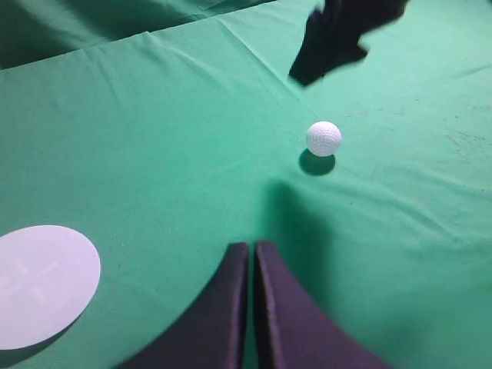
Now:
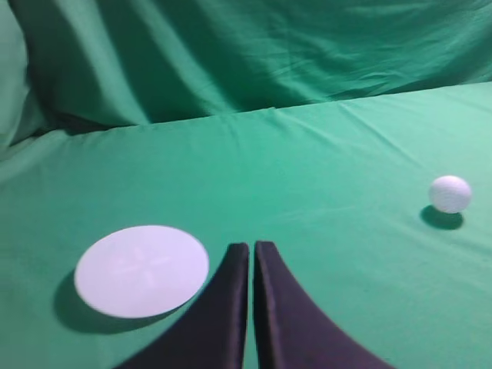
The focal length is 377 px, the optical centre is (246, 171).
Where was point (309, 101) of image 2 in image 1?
[186, 19]
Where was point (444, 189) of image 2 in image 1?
[319, 138]
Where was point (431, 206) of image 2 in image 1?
[308, 150]
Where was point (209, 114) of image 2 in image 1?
[71, 48]
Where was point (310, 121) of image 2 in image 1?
[190, 49]
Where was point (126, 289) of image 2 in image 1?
[17, 312]
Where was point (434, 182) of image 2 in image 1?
[311, 129]
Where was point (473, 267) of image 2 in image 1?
[343, 213]
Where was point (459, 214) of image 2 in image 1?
[332, 155]
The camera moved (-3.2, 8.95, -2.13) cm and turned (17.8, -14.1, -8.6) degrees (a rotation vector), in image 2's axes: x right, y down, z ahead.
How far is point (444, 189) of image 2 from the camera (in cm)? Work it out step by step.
Match in image 1: (319, 138)
Lens distortion: small
With the camera's turn undone = (319, 138) rotated by (-17.8, 14.1, 8.6) degrees = (422, 280)
Disparity in y = 280 - 189 = 91 px
Pixels from centre = 280 - 171 = 109 px
Depth = (focal length * move down - pixels from centre * move ahead) / disparity = (377 * 8.95 - 109 * (-2.13)) / 91 = (3374.15 - (-232.17)) / 91 = 3606.32 / 91 = 39.6 cm
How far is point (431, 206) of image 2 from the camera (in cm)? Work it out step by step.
Match in image 1: (308, 150)
Lens distortion: small
With the camera's turn undone = (308, 150) rotated by (-17.8, 14.1, 8.6) degrees = (408, 291)
Disparity in y = 291 - 206 = 85 px
Pixels from centre = 291 - 171 = 120 px
Depth = (focal length * move down - pixels from centre * move ahead) / disparity = (377 * 8.95 - 120 * (-2.13)) / 85 = (3374.15 - (-255.6)) / 85 = 3629.75 / 85 = 42.7 cm
